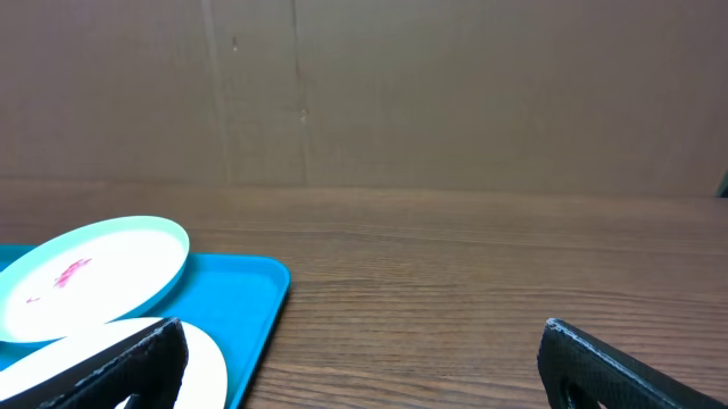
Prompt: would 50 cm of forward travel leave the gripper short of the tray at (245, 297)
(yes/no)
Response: no

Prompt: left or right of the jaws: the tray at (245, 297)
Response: left

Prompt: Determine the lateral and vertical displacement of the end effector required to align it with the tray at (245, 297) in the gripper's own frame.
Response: left: 12.1 cm, down: 17.5 cm

